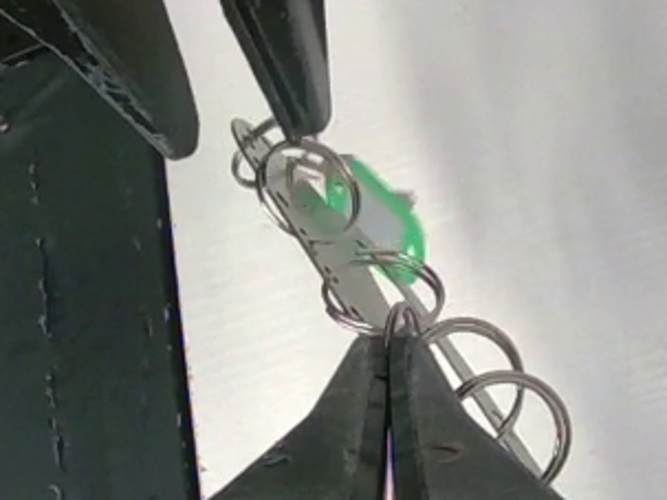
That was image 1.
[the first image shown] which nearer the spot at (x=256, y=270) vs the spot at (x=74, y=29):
The spot at (x=74, y=29).
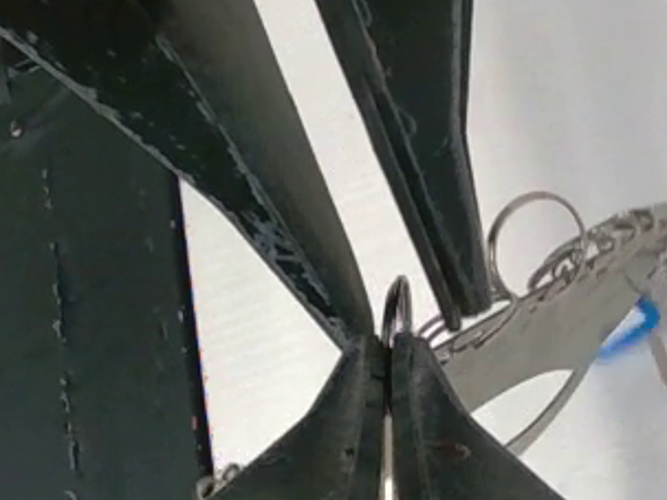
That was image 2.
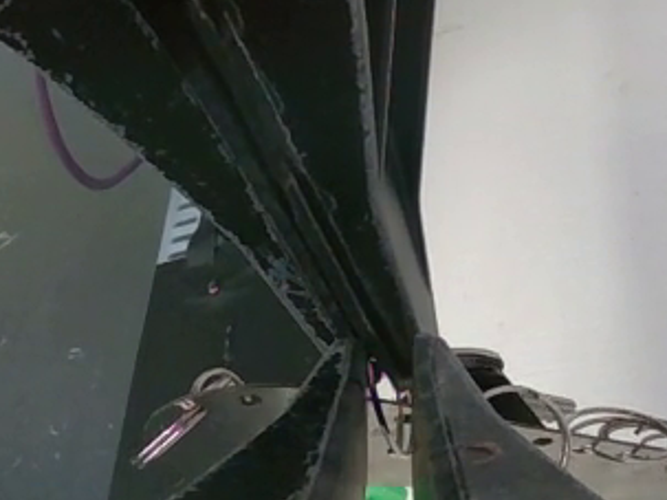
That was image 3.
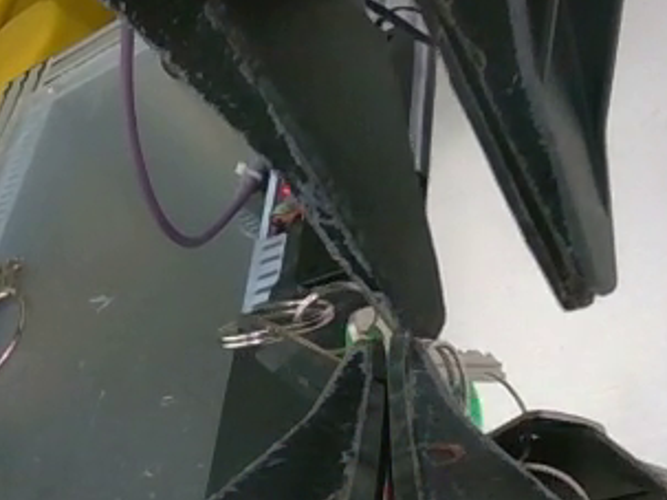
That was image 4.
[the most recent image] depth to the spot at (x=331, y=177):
15.8 cm.
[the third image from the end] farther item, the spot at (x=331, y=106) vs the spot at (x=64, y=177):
The spot at (x=64, y=177).
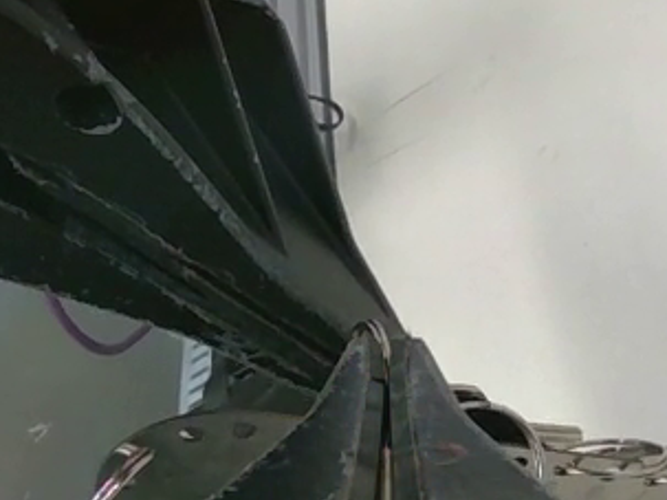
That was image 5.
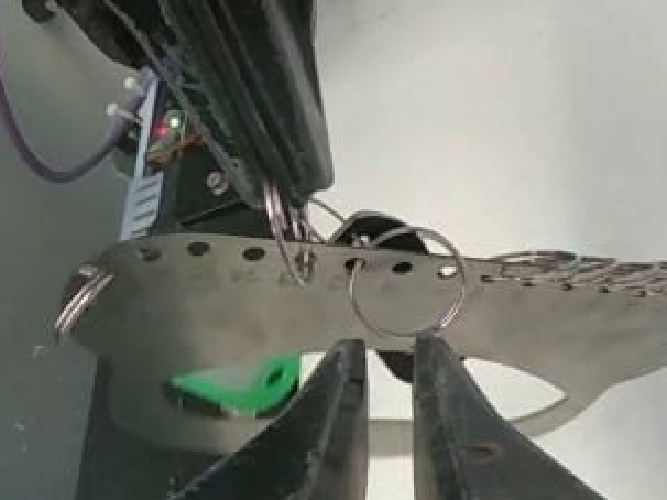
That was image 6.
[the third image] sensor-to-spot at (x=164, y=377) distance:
51.9 cm.
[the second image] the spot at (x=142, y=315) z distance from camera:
40.7 cm.
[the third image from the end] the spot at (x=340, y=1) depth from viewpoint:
16.6 cm.
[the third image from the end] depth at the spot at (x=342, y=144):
16.1 cm.
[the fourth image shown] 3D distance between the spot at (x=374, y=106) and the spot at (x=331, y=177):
2.1 cm.
